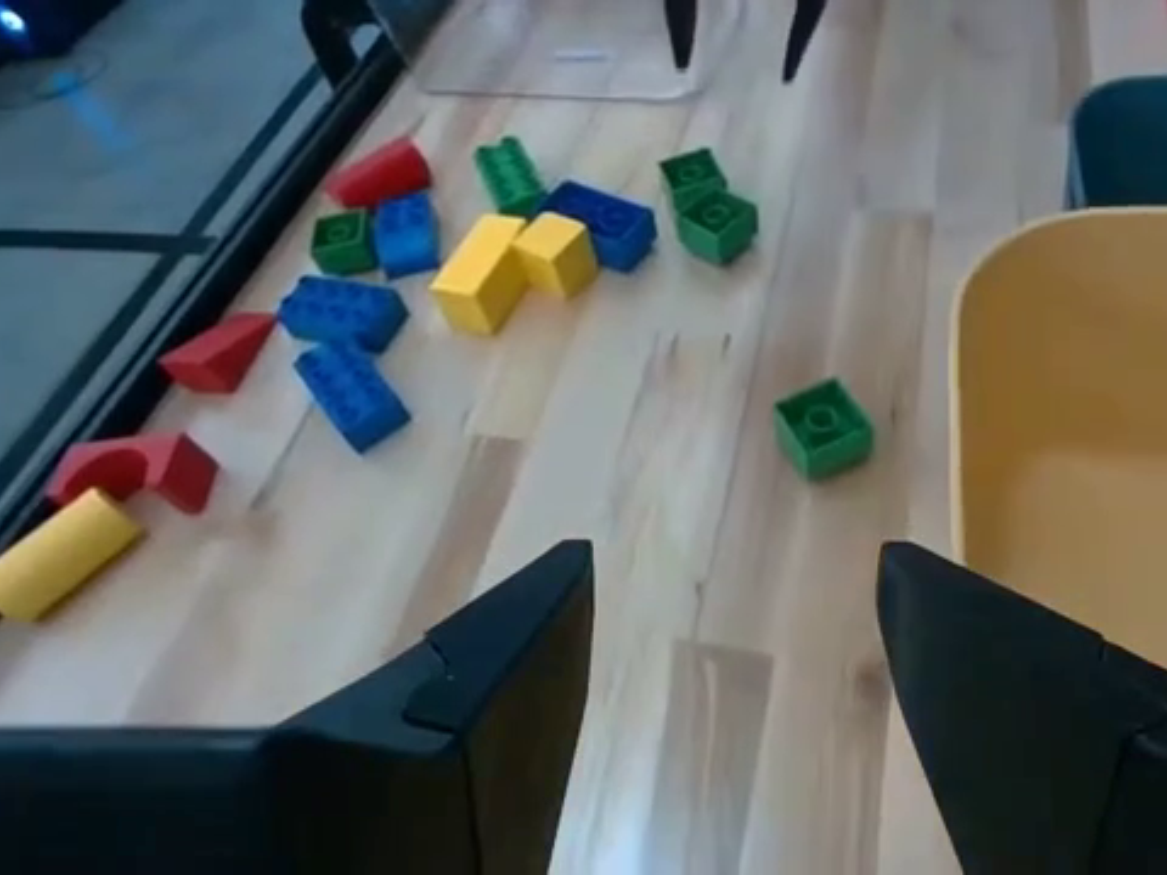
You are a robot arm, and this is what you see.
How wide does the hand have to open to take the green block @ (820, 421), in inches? 1.5
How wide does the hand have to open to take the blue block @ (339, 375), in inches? 1.2
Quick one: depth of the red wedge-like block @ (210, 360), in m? 0.414
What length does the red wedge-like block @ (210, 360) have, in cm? 5.4
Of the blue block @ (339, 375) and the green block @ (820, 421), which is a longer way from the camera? blue block
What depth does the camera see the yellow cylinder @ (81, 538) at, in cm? 35.5
